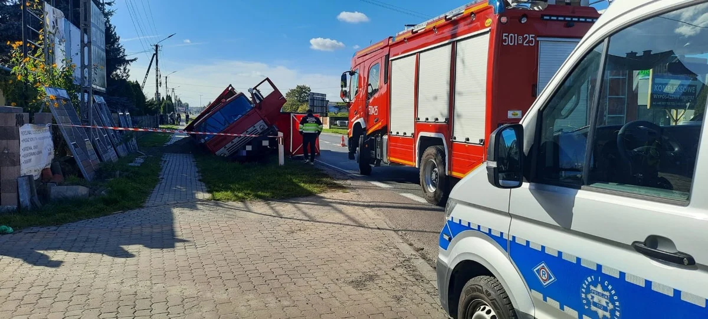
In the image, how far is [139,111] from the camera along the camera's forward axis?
38281 mm

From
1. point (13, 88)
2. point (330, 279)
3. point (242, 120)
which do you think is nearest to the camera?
point (330, 279)

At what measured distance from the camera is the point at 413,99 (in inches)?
382

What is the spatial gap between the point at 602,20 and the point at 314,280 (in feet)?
11.9

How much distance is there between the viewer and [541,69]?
7.39 m

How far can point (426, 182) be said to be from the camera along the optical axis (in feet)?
30.6

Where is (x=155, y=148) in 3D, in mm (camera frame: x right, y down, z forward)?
(-8391, -461, 21594)

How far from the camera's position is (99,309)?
4.27 metres

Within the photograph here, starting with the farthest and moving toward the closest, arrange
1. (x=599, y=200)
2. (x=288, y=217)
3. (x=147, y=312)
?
(x=288, y=217) → (x=147, y=312) → (x=599, y=200)

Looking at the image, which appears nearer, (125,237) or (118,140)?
(125,237)

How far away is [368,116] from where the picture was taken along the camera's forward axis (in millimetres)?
12305

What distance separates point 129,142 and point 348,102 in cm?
847

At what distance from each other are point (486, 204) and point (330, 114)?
73.4 m

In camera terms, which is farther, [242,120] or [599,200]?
[242,120]

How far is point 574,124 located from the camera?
256 cm

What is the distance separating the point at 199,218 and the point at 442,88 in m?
4.45

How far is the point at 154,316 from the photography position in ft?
13.6

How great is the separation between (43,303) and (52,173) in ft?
18.8

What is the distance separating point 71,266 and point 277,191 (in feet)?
16.5

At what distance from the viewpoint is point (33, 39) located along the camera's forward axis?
18.4 metres

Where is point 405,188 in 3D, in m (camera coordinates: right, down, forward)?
(1.12, 0.63, 11.23)

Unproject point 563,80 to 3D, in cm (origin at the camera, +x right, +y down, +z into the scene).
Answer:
(106, -40, 260)

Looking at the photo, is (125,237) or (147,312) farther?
(125,237)
